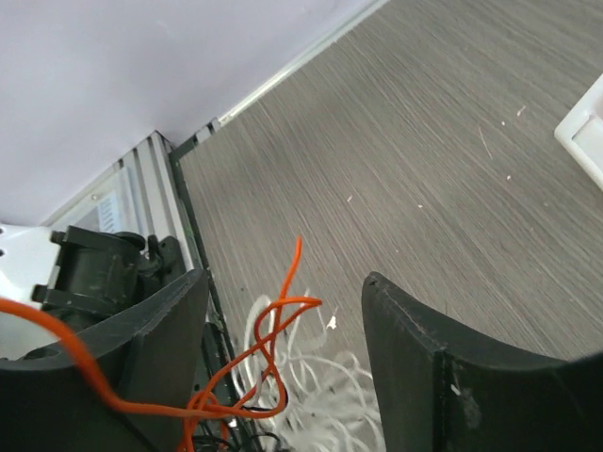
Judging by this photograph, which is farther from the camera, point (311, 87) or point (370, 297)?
point (311, 87)

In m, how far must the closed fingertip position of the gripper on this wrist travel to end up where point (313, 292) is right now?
0.229

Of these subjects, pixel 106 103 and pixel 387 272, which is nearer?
pixel 387 272

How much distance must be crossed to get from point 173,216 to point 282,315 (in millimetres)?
219

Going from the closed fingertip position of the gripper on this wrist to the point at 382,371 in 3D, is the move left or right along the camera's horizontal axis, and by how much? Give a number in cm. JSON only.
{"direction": "right", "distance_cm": 3.0}

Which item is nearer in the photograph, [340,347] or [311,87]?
[340,347]

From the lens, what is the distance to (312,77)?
506 millimetres

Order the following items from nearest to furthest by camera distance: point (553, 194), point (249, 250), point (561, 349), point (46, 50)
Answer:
1. point (561, 349)
2. point (553, 194)
3. point (249, 250)
4. point (46, 50)

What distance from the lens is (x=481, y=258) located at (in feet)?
1.043

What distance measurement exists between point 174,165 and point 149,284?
242 mm

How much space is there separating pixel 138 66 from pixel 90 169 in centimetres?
18.7

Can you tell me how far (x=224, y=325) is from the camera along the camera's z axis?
40.3 centimetres

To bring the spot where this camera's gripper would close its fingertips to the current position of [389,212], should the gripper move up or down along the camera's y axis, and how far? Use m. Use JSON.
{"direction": "up", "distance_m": 0.032}

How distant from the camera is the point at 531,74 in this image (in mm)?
368

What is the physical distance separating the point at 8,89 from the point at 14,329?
326 millimetres

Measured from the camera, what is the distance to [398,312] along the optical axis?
10.2 centimetres

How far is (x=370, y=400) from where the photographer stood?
0.309 m

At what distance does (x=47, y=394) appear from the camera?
0.050 meters

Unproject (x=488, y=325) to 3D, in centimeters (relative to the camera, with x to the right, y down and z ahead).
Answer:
(13.5, 7.2, 29.5)

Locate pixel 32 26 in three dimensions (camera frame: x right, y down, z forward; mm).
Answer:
(-310, -230, 459)

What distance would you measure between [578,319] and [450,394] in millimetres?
262

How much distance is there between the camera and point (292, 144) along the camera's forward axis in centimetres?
47.0

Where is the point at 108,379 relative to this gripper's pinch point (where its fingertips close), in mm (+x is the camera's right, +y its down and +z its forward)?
(-25, 6, -82)

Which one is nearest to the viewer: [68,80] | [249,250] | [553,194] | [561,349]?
[561,349]

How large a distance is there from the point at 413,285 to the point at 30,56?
0.510 metres

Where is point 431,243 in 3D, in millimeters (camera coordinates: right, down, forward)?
(108, 15, 342)

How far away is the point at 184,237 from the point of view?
1.590 ft
